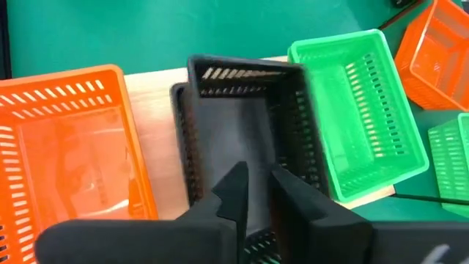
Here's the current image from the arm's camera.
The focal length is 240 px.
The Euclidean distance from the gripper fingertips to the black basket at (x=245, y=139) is 15 cm.
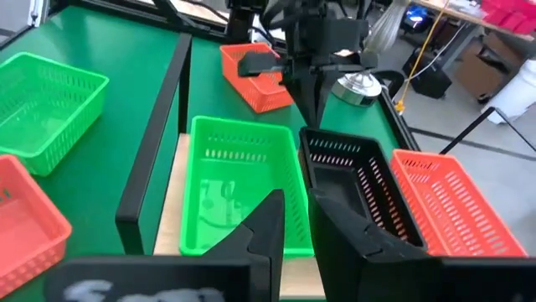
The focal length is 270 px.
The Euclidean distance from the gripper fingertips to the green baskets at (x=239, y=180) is 22 cm.
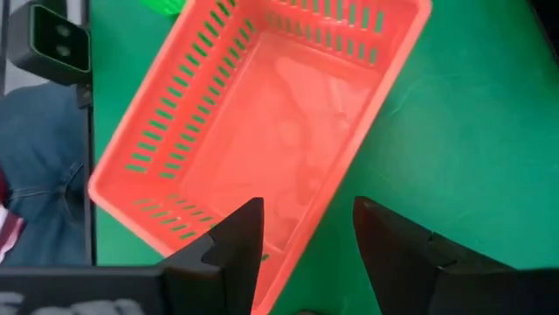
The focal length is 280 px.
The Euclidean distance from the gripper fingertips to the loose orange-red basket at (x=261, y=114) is 10 cm.
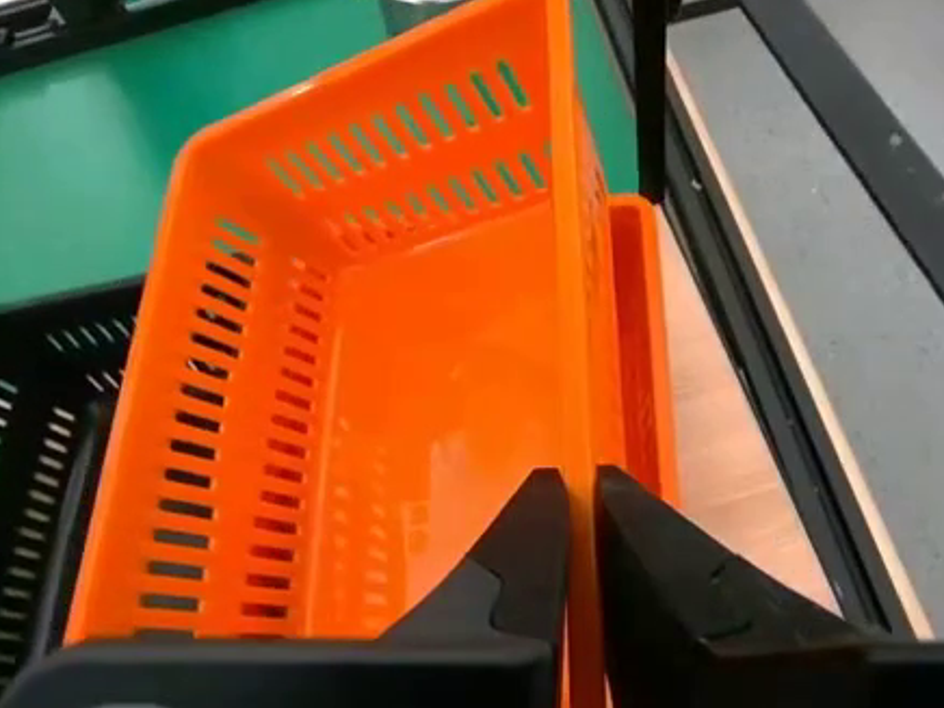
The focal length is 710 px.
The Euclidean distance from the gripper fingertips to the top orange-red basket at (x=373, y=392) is 10 cm.
